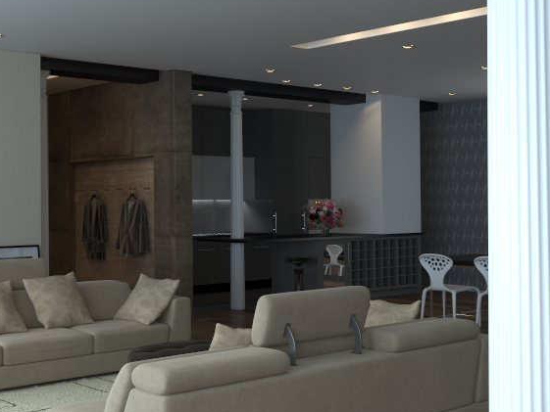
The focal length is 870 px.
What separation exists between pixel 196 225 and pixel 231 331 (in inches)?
395

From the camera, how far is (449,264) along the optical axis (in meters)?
9.70

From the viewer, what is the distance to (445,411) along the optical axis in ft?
16.6

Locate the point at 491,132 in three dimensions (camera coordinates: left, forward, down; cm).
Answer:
(-50, 207, -17)

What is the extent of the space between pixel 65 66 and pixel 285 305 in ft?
19.7

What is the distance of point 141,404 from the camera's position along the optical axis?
3.75 metres

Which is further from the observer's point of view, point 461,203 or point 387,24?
point 461,203

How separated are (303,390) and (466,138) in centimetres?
1042

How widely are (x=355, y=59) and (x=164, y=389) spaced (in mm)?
6685

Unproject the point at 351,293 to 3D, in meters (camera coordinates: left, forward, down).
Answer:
(-0.41, 4.73, 0.47)

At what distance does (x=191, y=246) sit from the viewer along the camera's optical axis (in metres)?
10.4

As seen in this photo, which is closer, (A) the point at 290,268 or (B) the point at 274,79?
(B) the point at 274,79

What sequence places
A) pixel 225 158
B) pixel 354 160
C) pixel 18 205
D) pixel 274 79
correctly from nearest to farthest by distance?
pixel 18 205 → pixel 274 79 → pixel 354 160 → pixel 225 158

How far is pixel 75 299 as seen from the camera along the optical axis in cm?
720

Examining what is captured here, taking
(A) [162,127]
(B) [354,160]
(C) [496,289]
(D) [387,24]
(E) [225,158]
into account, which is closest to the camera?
(C) [496,289]

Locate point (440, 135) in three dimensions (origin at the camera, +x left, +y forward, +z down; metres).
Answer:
(-2.67, 14.37, -1.15)

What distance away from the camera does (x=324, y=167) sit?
15.4 m

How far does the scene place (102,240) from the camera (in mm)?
11320

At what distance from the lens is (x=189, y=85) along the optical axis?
10358 mm

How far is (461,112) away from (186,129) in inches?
218

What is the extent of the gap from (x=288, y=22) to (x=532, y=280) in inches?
234

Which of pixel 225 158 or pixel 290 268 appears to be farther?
pixel 225 158

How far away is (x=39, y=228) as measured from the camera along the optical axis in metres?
8.93
